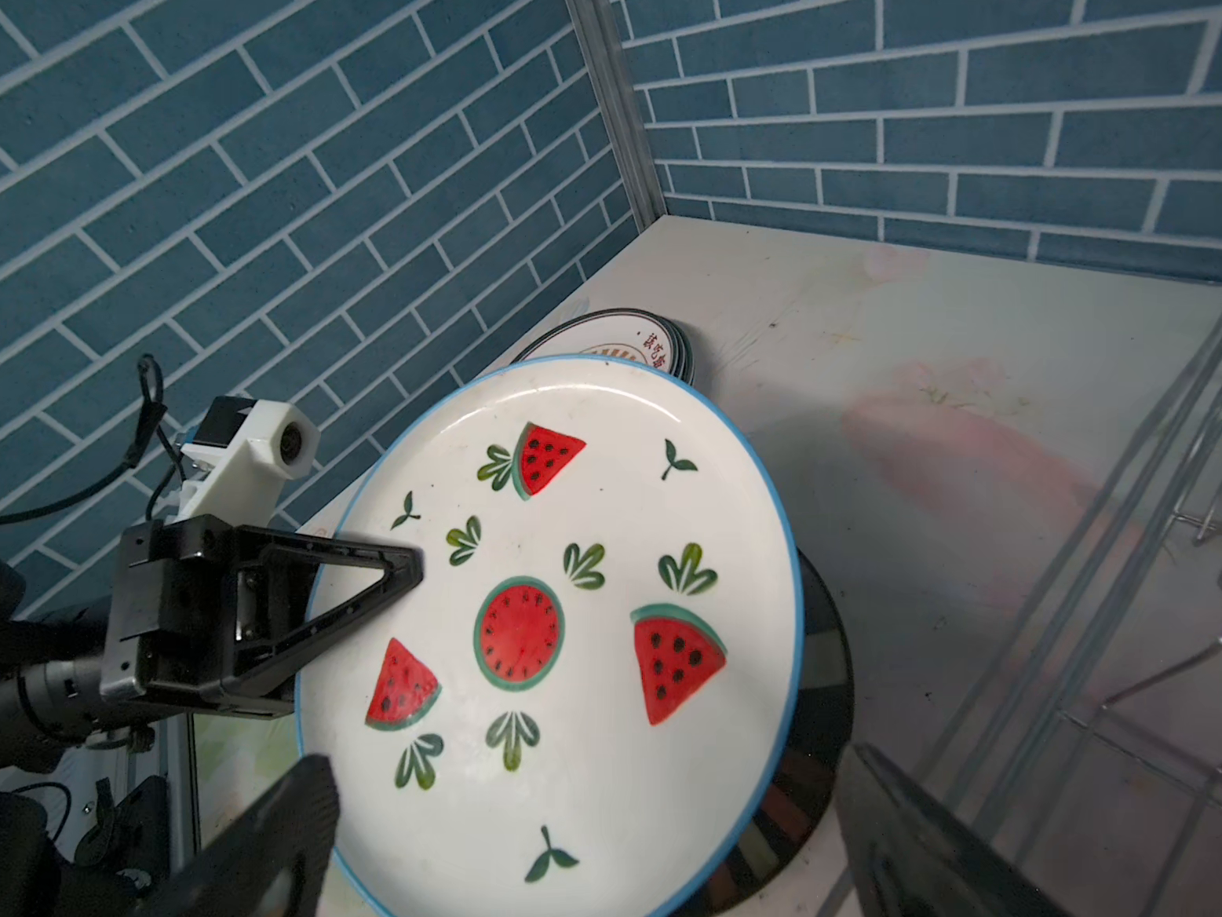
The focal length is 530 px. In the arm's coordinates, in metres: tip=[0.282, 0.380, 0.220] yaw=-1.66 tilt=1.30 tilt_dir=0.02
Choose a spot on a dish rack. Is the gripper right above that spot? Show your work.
Dish rack: at (1123, 756)
Going straight down, the gripper lands at: (685, 879)
Gap right in the image ≈ 0.164 m
Gap up in the image ≈ 0.048 m
Image right, in the arm's axes = (cos(yaw), sin(yaw)) = (cos(-1.66), sin(-1.66)) = (-0.089, -0.996)
Image up, in the arm's axes = (-sin(yaw), cos(yaw)) = (0.996, -0.089)
Move = gap right × image right + gap up × image up = 0.164 × (-0.089, -0.996) + 0.048 × (0.996, -0.089) = (0.033, -0.168) m
Goal = tip + move = (0.282, 0.380) + (0.033, -0.168) = (0.315, 0.212) m
Length of the move = √(0.033² + (-0.168)²) = 0.171 m
Lined up (within 0.02 m)? 0.171 ≥ 0.02, so no
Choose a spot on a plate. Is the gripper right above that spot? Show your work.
Plate: at (547, 720)
Going straight down, the gripper lands at: (685, 879)
Gap right in the image ≈ -0.040 m
Gap up in the image ≈ 0.045 m
Image right, in the arm's axes = (cos(yaw), sin(yaw)) = (cos(-1.66), sin(-1.66)) = (-0.089, -0.996)
Image up, in the arm's axes = (-sin(yaw), cos(yaw)) = (0.996, -0.089)
Move = gap right × image right + gap up × image up = -0.040 × (-0.089, -0.996) + 0.045 × (0.996, -0.089) = (0.048, 0.036) m
Goal = tip + move = (0.282, 0.380) + (0.048, 0.036) = (0.330, 0.416) m
Length of the move = √(0.048² + 0.036²) = 0.060 m
Lined up (within 0.02 m)? 0.060 ≥ 0.02, so no
